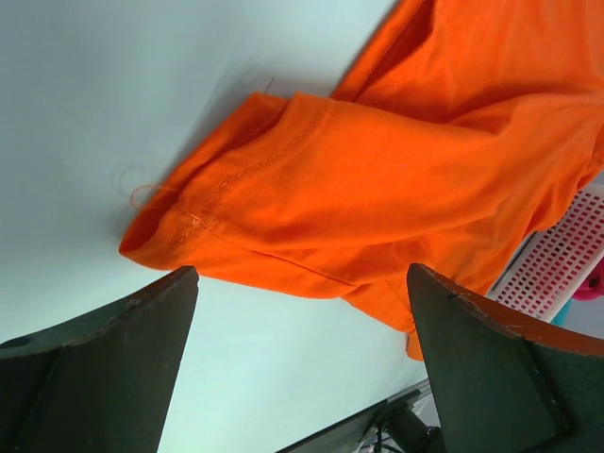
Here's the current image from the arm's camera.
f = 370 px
Question: Say which is nearer to the lens: the orange t-shirt seen at (311, 179) or point (420, 184).
Answer: The orange t-shirt seen at (311, 179).

Question: Say which is nearer to the lens: point (521, 175) or point (184, 281).
Answer: Point (184, 281).

Question: Say which is nearer to the lens: point (107, 394) or point (554, 87).
Answer: Point (107, 394).

Question: Say which is nearer to the lens: point (109, 397) or point (411, 232).
Answer: Point (109, 397).

Question: how far is it the orange t-shirt seen at (311, 179) to point (420, 184)
Answer: Around 0.12 metres.

